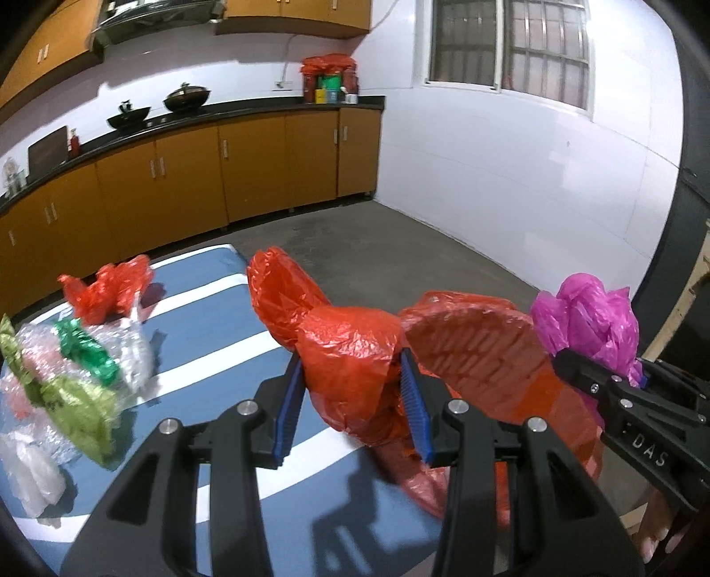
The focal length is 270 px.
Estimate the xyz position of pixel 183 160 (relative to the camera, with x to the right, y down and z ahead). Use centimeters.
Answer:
(-93.7, -71.6, 116.0)

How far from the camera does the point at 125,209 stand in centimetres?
106.8

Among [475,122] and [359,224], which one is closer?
[475,122]

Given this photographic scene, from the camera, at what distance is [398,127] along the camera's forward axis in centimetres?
165.3

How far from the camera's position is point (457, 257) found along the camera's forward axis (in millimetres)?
1466

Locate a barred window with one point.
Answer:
(510,45)

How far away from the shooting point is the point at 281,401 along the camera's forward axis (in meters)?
0.077

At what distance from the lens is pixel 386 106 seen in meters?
1.648

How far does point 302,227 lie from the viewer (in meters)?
1.677

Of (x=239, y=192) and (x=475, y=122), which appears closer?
(x=475, y=122)

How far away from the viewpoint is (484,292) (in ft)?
3.960

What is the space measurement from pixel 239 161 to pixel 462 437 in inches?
66.23

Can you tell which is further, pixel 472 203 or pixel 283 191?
pixel 283 191

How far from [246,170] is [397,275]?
3.536 ft

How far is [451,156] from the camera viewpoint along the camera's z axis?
55.89 inches

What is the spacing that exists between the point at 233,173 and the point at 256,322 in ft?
4.729

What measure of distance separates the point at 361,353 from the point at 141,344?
24.9 cm

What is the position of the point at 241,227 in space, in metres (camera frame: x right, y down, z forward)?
(-0.743, -0.420, 1.660)
